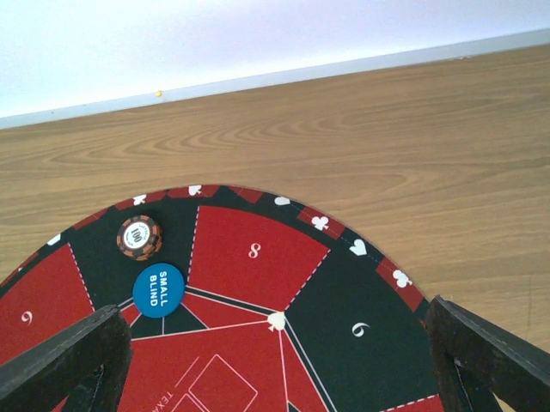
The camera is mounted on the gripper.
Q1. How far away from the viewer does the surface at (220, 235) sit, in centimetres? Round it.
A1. Its depth is about 32 centimetres.

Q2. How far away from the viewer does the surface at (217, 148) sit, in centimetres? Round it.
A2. Its depth is about 36 centimetres.

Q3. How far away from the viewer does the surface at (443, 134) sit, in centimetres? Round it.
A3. Its depth is about 33 centimetres.

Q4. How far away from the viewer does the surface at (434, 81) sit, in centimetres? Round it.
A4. Its depth is about 35 centimetres.

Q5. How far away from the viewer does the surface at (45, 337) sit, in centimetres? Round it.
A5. Its depth is about 30 centimetres.

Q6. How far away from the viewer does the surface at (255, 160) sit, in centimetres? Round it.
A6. Its depth is about 35 centimetres.

